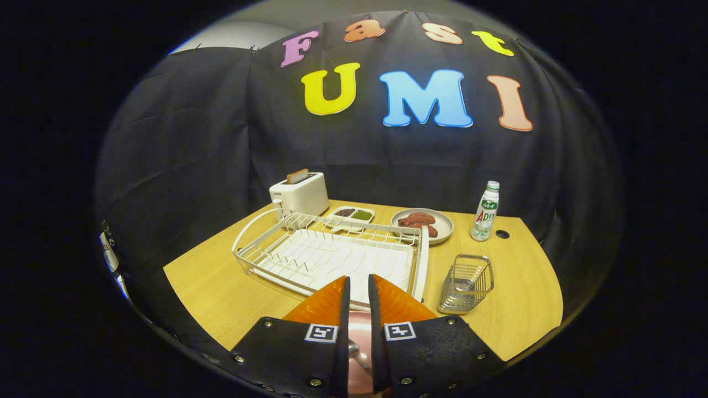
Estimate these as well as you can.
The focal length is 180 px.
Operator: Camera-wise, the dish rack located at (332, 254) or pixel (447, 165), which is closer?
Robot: the dish rack located at (332, 254)
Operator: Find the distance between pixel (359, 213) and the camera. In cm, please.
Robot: 67.5 centimeters
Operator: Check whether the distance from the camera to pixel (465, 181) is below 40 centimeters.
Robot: no
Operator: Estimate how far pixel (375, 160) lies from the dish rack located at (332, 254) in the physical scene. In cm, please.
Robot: 47.1 centimeters
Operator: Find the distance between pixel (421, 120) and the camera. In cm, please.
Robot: 58.8 centimeters
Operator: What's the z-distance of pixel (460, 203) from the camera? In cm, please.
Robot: 66.1 centimeters
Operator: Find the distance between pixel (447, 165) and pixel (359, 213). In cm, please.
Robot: 40.0 centimeters
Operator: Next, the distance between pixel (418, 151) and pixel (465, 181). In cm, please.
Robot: 22.8 centimeters
